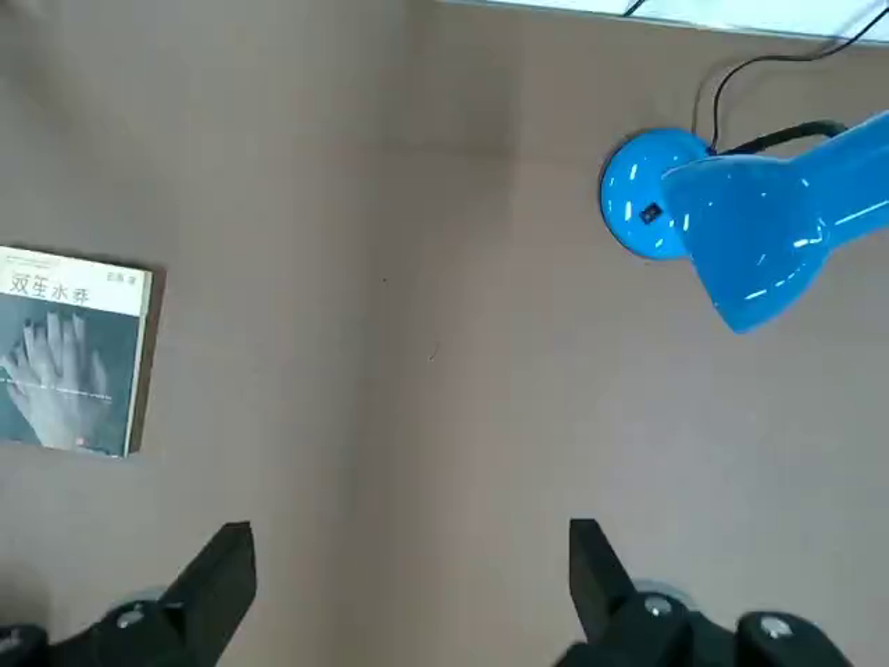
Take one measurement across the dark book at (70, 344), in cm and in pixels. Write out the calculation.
Actual size: about 21.0 cm
Edges: (60, 448), (79, 258)
Size in pixels = sqrt((79 - 60)^2 + (448 - 258)^2) = 191 px
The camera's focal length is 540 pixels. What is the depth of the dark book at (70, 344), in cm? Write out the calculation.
Distance from the camera = focal length * actual size / size in pixels = 540 * 21.0 / 191 = 59.4 cm
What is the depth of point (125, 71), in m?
0.576
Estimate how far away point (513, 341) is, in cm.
60.1
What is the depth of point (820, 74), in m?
0.586
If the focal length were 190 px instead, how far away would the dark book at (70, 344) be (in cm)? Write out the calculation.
Distance from the camera = focal length * actual size / size in pixels = 190 * 21.0 / 191 = 20.9 cm
